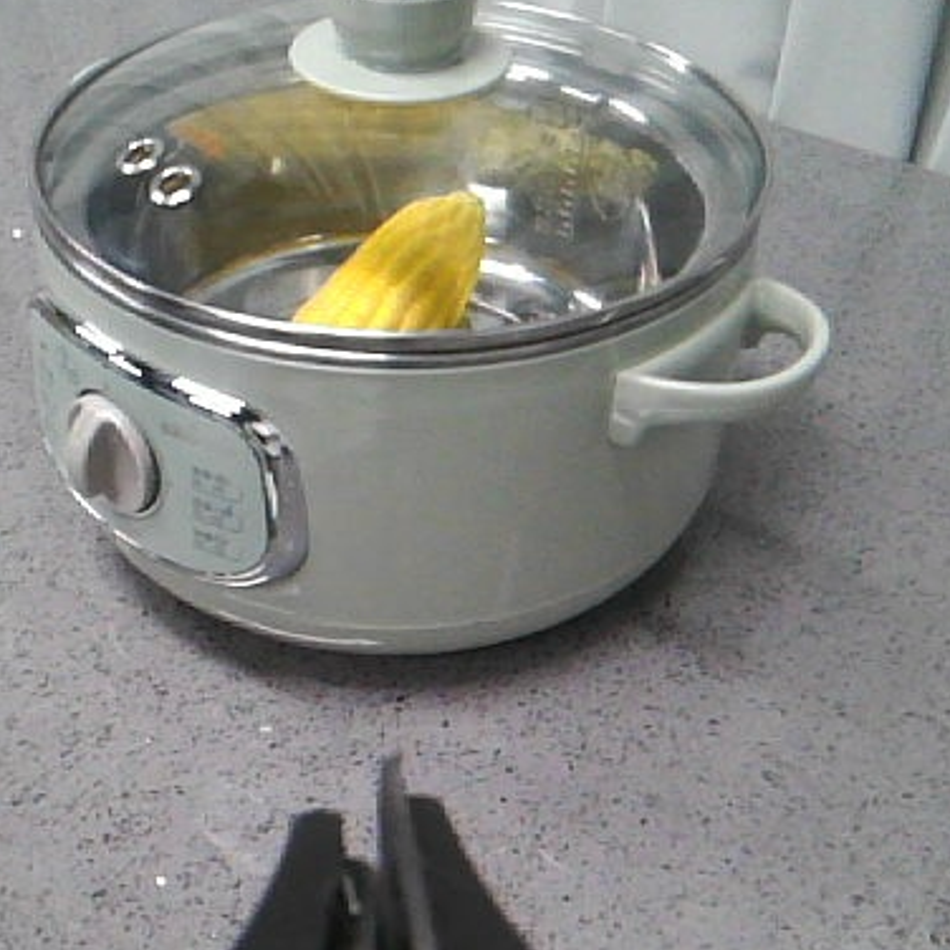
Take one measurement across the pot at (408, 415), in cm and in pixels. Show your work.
Actual size ≈ 23.2 cm
Edges: (42, 421), (759, 216)
Size in the image = √((759 − 42)² + (421 − 216)²) = 746 px
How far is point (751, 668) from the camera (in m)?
0.430
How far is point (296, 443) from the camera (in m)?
0.347
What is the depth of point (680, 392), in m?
0.341
